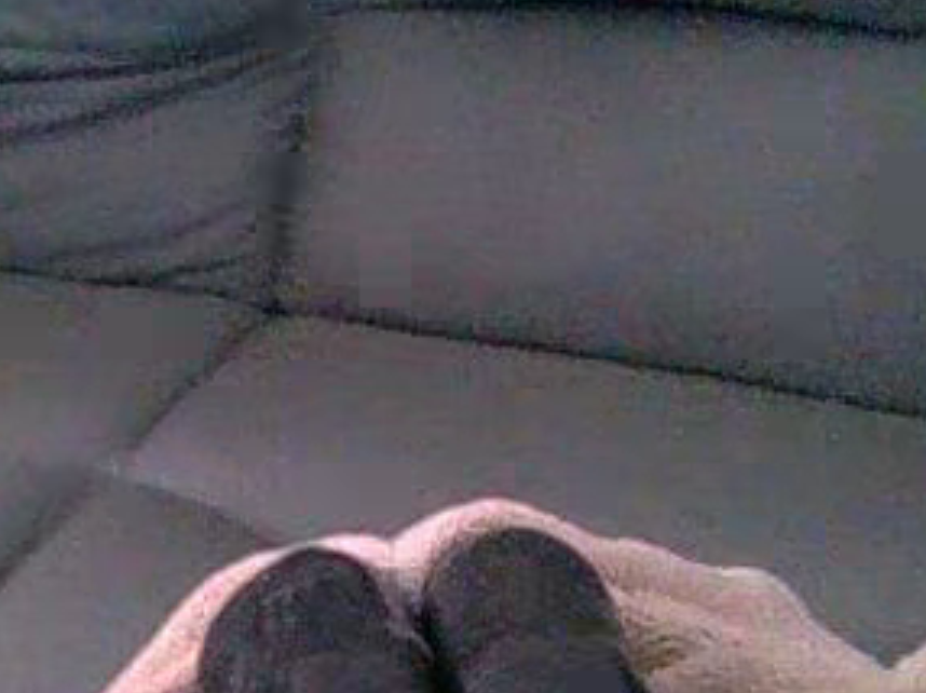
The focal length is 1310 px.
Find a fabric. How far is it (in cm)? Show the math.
Position in the image: (649, 189)
Edges: (650, 360), (702, 18)
Span in pixels = √((702 - 650)² + (360 - 18)²) = 346 px
Actual span ≈ 24.8 cm
Depth = focal length · actual span / span in pixels = 1310 · 24.8 / 346 = 93.9 cm
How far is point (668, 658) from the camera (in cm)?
10.4
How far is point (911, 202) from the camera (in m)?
0.893
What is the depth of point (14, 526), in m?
0.727
